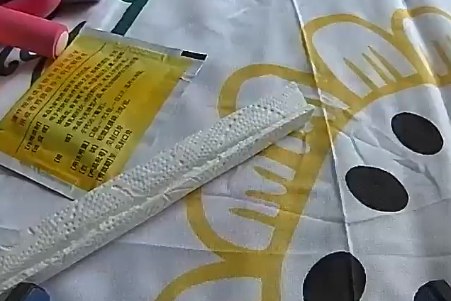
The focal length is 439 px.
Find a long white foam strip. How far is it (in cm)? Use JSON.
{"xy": [118, 210], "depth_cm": 12.2}
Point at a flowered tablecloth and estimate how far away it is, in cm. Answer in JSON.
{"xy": [445, 57], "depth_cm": 17.0}
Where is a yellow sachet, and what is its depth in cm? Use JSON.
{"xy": [90, 114], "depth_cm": 14.8}
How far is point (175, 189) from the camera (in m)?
0.13
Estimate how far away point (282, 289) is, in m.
0.11
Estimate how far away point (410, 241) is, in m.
0.12
